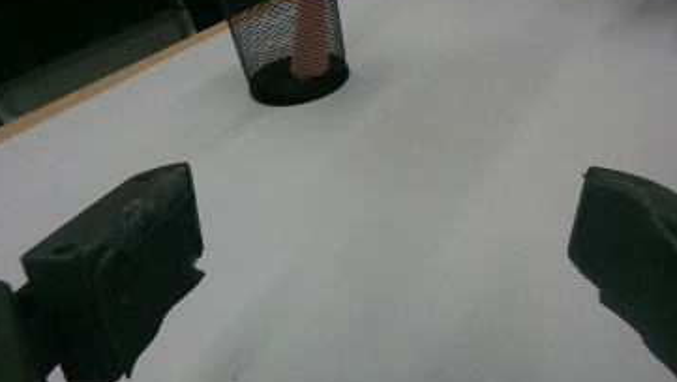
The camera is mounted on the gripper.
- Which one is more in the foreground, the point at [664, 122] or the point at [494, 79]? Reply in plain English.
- Looks like the point at [664, 122].
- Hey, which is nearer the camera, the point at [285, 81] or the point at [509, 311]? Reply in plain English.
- The point at [509, 311], I think.
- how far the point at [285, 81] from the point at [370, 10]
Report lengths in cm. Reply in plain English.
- The distance is about 20.4cm.
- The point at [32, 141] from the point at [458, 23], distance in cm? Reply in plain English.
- About 38.8cm, straight-line.
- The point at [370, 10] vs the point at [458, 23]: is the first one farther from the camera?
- Yes.
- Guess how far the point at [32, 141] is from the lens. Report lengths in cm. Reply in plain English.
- The depth is 34.6cm.
